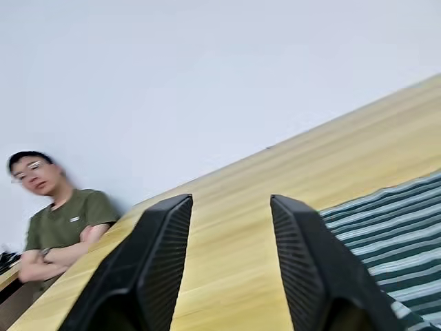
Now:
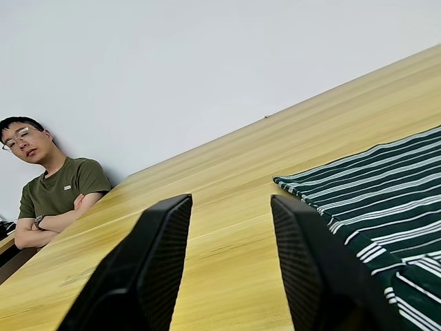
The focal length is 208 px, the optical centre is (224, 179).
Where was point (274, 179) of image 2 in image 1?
hidden
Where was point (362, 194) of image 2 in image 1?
[376, 241]
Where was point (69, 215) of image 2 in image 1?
[76, 247]
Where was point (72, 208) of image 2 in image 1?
[79, 240]
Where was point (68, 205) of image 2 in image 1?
[75, 237]
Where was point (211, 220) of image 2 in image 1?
[227, 262]
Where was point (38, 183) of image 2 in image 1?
[45, 215]
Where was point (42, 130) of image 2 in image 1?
[51, 164]
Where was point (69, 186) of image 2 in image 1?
[76, 218]
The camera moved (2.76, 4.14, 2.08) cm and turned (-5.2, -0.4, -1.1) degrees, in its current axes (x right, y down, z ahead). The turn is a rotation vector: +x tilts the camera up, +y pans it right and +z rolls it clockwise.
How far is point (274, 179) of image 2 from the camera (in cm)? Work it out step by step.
Match in image 1: hidden, so can't triangulate
Depth by eye ≈ 37.2 cm
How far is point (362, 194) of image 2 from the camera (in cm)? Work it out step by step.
Match in image 1: (376, 241)
Lens distortion: small
With the camera's turn undone = (376, 241) rotated by (5.2, 0.4, 1.1) degrees = (374, 224)
Shift in y = 224 - 194 = 30 px
Pixels from centre = 224 - 179 = 45 px
Depth = (focal length × move down - pixels from centre × move ahead) / shift = (208 × 4.14 - 45 × 2.08) / 30 = (861.12 - 93.6) / 30 = 767.52 / 30 = 25.6 cm
